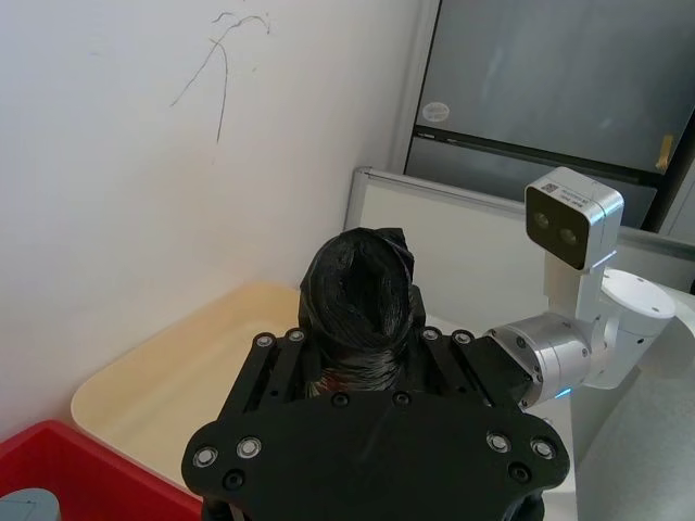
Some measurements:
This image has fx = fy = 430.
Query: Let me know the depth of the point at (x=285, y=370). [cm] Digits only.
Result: 14.6
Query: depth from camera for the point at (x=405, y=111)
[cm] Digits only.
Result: 119.0
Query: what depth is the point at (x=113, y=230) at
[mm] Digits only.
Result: 436
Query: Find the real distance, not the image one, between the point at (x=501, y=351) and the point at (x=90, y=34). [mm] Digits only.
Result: 397
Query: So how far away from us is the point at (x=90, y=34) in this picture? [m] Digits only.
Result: 0.343
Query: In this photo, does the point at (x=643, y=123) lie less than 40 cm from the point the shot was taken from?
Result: no
